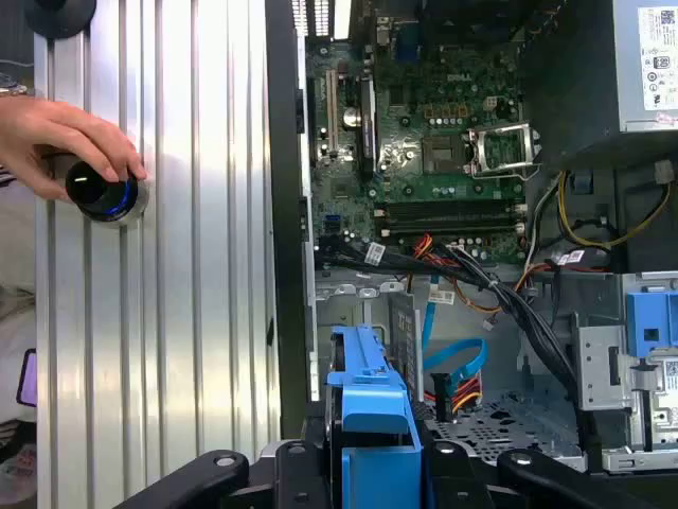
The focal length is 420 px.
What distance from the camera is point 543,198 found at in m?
0.441

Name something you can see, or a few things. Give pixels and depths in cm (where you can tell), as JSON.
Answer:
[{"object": "ribbed table", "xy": [200, 264], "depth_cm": 46.6}, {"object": "blue flat cable", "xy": [470, 344]}, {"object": "disk", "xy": [368, 407], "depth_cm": 11.6}]

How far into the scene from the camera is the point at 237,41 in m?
0.471

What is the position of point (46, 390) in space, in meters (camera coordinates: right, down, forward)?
(-0.322, 0.146, 0.461)

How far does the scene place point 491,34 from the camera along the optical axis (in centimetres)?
39.2

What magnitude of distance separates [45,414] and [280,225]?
38.5cm

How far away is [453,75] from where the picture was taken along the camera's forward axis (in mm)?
449

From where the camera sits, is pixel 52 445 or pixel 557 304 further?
pixel 52 445

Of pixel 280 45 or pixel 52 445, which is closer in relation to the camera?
pixel 280 45

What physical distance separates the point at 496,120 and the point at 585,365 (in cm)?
26.8

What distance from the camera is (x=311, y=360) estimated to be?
29.4cm

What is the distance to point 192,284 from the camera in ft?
1.528

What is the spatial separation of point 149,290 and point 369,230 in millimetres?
251

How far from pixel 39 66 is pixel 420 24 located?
419mm

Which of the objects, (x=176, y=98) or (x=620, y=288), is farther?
(x=176, y=98)

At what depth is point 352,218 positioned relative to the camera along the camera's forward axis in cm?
44.7

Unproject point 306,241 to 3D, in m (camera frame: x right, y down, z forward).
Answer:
(-0.021, -0.012, 0.295)

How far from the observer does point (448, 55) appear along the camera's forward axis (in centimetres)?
44.9
